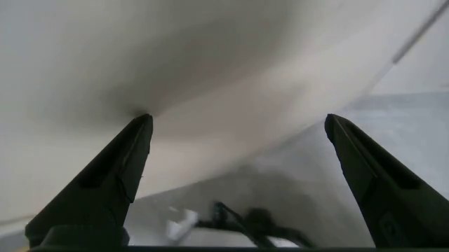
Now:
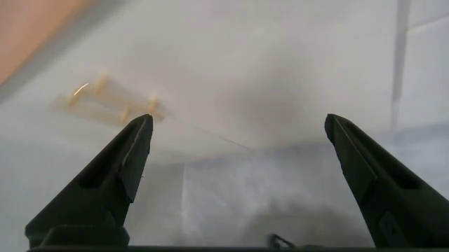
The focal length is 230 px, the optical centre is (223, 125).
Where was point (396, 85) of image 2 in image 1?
[408, 39]
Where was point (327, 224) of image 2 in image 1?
[275, 186]
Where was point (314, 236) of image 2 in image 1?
[261, 197]
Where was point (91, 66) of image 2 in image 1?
out of view
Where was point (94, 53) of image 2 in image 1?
out of view
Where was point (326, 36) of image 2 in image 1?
out of view
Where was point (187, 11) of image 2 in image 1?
out of view
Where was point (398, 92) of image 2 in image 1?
[402, 51]
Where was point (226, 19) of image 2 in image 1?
out of view
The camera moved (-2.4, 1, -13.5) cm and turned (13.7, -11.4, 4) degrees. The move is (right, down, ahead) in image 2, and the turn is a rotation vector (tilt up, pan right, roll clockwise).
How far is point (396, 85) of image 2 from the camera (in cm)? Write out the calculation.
In image 1: (408, 39)
Lens distortion: small
Without the rotation = (408, 39) rotated by (-13.7, 11.4, -4) degrees = (474, 71)
Parallax in x = 474 − 396 = 78 px
Pixels from centre = 474 − 223 = 251 px
Depth = (focal length × move right − pixels from centre × move ahead) / parallax = (230 × (-2.4) − 251 × (-13.5)) / 78 = (-552 − (-3388.5)) / 78 = 2836.5 / 78 = 36.4 cm
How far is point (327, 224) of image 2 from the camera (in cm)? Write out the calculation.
In image 1: (275, 186)
Lens distortion: small
Without the rotation = (275, 186) rotated by (-13.7, 11.4, -4) degrees = (342, 251)
Parallax in y = 251 − 224 = 27 px
Pixels from centre = 251 − 125 = 126 px
Depth = (focal length × move down − pixels from centre × move ahead) / parallax = (230 × 1 − 126 × (-13.5)) / 27 = (230 − (-1701)) / 27 = 1931 / 27 = 71.5 cm
